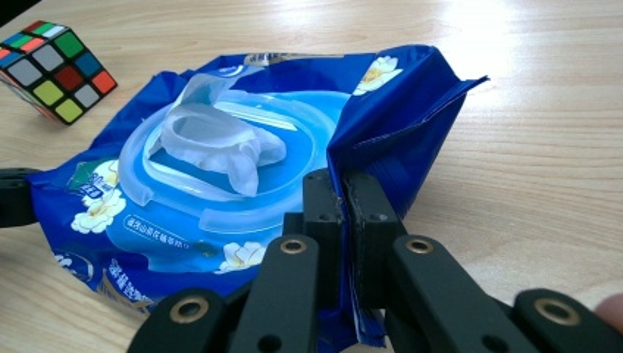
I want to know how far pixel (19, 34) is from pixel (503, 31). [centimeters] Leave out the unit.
36.3
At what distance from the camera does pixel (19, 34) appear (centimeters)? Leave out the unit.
25.5
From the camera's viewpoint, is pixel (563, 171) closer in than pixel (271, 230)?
No.
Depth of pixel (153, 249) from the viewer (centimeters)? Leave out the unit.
12.4
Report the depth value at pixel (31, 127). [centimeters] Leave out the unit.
27.4
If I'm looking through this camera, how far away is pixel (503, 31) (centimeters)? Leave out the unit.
20.8
